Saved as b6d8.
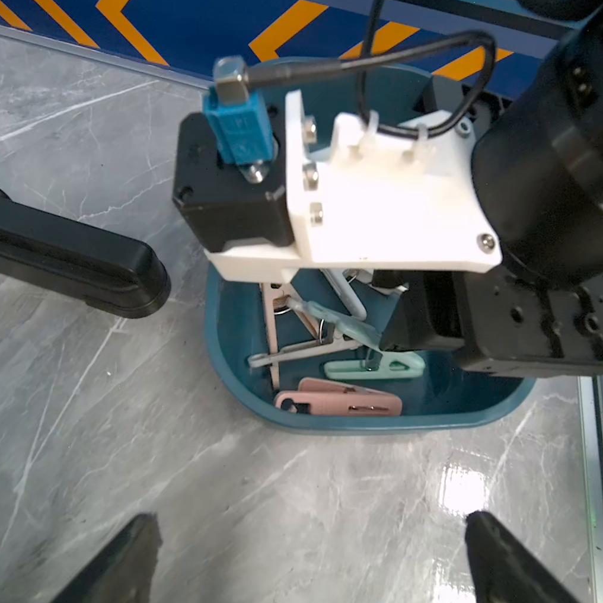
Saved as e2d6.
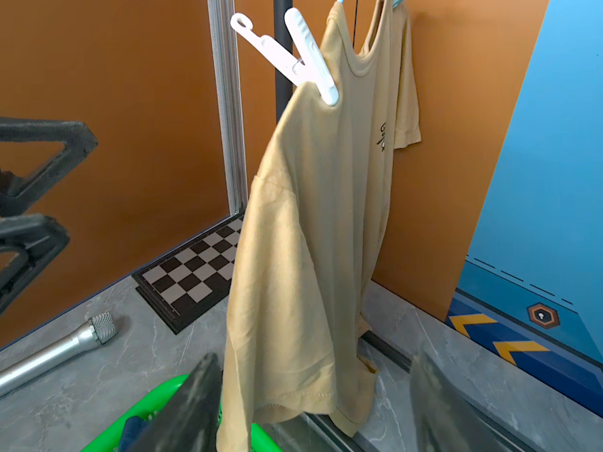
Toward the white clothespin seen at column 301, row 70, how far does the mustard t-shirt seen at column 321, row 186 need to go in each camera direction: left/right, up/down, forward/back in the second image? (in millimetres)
left by 13 millimeters, up by 68 millimeters and back by 26 millimeters
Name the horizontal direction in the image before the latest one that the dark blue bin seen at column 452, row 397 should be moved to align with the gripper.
left
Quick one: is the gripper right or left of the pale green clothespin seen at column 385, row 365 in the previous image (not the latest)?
left
